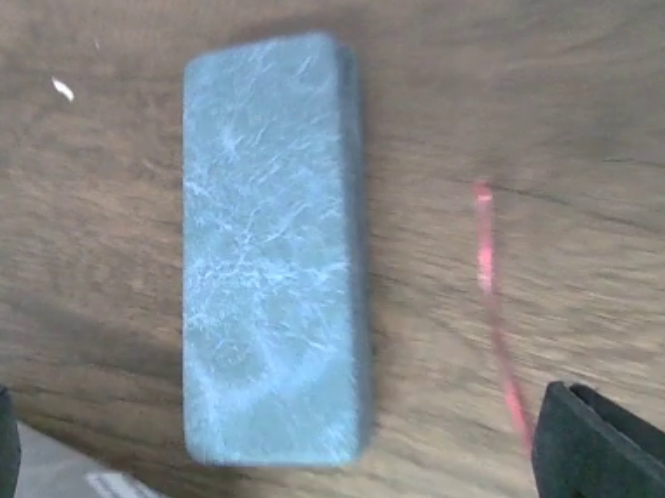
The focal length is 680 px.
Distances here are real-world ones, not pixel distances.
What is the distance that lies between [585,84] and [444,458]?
0.497 feet

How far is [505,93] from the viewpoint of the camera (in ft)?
0.902

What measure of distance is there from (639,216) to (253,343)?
0.147 meters

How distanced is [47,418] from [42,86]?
0.165 meters

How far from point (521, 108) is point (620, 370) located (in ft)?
0.336

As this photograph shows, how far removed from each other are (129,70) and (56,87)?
0.141 feet

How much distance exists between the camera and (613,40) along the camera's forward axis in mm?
268

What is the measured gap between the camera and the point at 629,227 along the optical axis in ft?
0.844

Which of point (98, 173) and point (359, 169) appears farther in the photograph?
point (98, 173)

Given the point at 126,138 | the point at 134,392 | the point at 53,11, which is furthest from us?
the point at 53,11

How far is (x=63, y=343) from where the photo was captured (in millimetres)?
307

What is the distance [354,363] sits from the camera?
0.786ft

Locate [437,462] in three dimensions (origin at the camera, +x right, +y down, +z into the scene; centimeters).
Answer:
(3.8, 7.7, 26.2)

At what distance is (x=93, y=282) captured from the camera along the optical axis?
308 mm

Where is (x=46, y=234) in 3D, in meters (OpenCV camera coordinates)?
(-0.139, -0.007, 0.318)

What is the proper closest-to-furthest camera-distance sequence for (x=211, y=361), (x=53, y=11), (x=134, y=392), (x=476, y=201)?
1. (x=211, y=361)
2. (x=476, y=201)
3. (x=134, y=392)
4. (x=53, y=11)

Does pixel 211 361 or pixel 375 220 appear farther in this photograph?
pixel 375 220

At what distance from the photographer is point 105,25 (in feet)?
1.077

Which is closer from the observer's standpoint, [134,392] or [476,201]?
[476,201]

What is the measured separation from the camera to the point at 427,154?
27.9 cm

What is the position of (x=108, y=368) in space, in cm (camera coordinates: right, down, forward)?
(-10.0, 5.3, 30.0)

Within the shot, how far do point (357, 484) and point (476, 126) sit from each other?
0.146 m

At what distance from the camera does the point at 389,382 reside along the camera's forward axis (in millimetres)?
270
